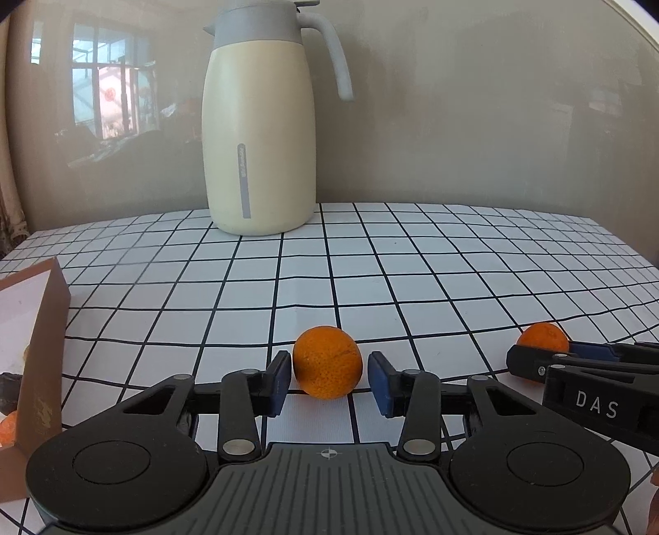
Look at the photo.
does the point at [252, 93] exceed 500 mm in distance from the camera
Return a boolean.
false
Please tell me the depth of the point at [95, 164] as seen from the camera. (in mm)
380 mm
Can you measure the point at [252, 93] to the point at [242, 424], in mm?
291 mm
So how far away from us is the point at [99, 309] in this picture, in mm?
217 mm
